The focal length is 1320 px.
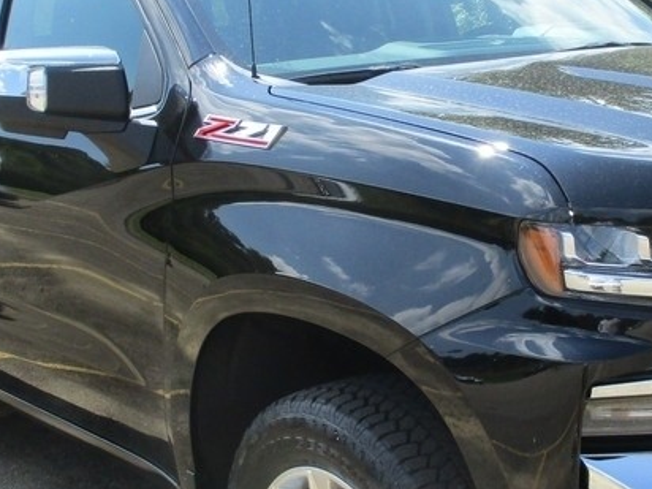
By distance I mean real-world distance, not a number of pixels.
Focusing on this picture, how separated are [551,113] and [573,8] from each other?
134 cm

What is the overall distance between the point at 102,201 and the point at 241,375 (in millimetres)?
588

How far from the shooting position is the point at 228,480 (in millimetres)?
3100

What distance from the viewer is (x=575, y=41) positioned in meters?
3.65

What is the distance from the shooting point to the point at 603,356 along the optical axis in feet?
7.22

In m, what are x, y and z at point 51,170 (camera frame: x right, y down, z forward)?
(-0.72, -0.20, 3.54)

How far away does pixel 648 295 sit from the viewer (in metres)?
2.22

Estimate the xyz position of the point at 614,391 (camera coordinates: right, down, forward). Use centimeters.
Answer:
(49, 25, 221)

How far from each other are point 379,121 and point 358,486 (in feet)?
2.40

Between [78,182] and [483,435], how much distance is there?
1.50 metres

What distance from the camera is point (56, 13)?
382cm

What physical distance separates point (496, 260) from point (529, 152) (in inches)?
8.3

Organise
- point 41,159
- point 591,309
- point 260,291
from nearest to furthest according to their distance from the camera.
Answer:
1. point 591,309
2. point 260,291
3. point 41,159

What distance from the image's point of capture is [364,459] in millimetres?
2539

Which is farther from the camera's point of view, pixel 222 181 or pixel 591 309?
pixel 222 181

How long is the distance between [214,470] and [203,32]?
3.50 ft

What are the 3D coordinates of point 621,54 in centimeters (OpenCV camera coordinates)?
(77, -49, 341)

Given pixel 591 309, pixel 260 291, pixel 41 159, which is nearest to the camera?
pixel 591 309

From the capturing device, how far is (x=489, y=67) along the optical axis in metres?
3.22

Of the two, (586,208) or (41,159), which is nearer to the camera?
(586,208)

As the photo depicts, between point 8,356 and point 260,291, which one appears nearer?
point 260,291

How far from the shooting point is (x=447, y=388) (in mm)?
2392

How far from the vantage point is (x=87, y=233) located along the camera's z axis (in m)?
3.40
